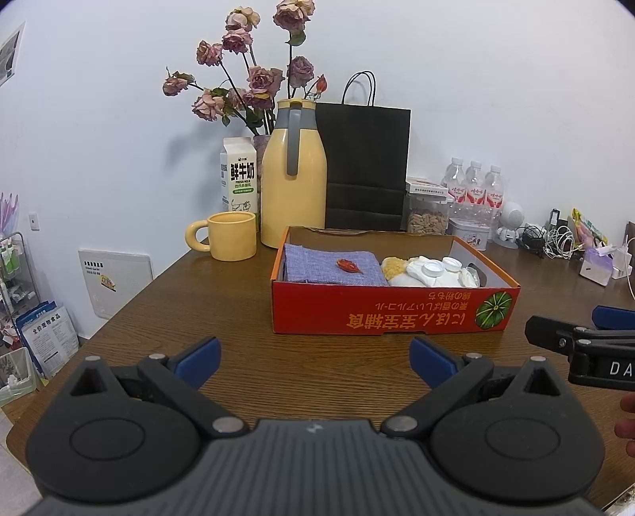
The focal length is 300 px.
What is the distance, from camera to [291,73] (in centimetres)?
53.8

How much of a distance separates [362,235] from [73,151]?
1.15m

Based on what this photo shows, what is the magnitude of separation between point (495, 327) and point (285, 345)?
28.6 cm

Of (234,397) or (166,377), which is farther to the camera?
(234,397)

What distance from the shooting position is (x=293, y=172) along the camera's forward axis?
53.7 centimetres

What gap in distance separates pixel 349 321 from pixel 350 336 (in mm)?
24

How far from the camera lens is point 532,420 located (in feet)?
0.16

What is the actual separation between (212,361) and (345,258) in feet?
0.98

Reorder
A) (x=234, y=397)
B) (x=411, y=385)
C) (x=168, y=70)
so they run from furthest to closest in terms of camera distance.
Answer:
(x=168, y=70) → (x=411, y=385) → (x=234, y=397)

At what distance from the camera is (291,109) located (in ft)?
1.71

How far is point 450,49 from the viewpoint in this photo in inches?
23.84

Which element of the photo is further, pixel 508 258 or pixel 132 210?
pixel 132 210

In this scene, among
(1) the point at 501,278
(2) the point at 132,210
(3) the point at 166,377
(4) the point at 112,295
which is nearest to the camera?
(3) the point at 166,377

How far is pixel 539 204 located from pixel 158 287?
1.06 m

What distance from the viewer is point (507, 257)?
0.66 meters

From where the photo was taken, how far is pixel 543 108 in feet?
2.04

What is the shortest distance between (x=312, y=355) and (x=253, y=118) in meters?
0.58

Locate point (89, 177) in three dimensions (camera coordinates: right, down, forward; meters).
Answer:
(-0.856, -0.334, 0.849)

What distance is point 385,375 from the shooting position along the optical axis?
0.29 metres

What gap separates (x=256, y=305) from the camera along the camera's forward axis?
0.41m

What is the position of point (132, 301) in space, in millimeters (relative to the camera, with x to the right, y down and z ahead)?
(-280, 55, 391)

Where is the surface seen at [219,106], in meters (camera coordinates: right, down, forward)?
(-0.209, -0.345, 0.558)

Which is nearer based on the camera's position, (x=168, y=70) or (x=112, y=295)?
(x=168, y=70)
